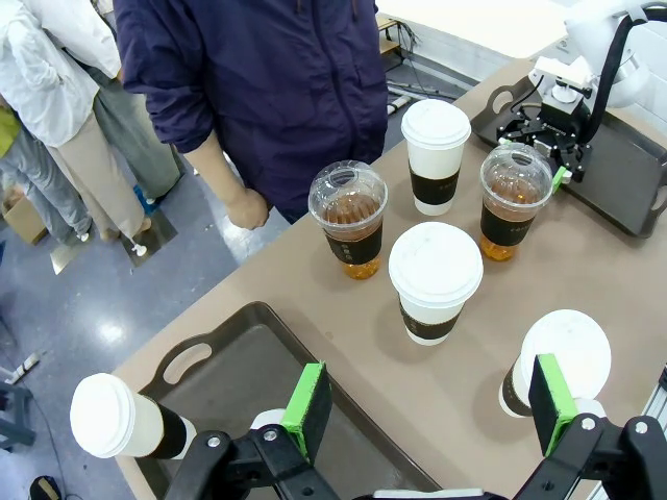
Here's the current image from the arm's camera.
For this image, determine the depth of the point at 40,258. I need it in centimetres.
195.9 centimetres, roughly.
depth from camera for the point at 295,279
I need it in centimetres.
Maybe 55.3 centimetres.
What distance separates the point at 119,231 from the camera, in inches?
Close to 74.4 inches.
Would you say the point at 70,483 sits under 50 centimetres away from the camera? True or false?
false
